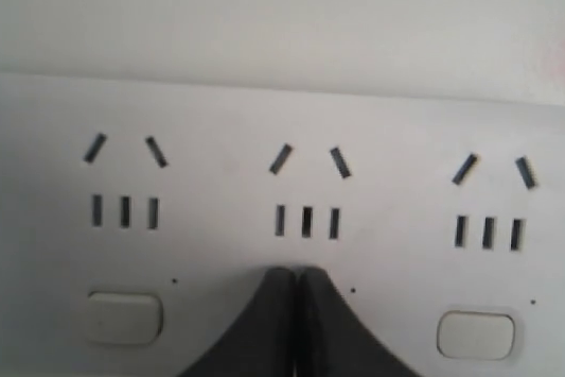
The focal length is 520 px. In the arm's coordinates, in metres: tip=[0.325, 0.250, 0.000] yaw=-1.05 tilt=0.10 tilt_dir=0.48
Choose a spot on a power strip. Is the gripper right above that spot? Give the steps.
Power strip: at (124, 212)
Where the gripper would land: (295, 322)
Offset right in the image ≈ -0.040 m
Offset up in the image ≈ 0.025 m
Image right, in the arm's axes = (cos(yaw), sin(yaw)) = (cos(-1.05), sin(-1.05)) = (0.498, -0.867)
Image up, in the arm's axes = (-sin(yaw), cos(yaw)) = (0.867, 0.498)
Move = offset right × image right + offset up × image up = -0.040 × (0.498, -0.867) + 0.025 × (0.867, 0.498) = (0.002, 0.047) m
New position = tip + move = (0.325, 0.250) + (0.002, 0.047) = (0.327, 0.297) m
Distance to move = √(0.002² + 0.047²) = 0.047 m
Lined up (within 0.02 m)? 0.047 ≥ 0.02, so no
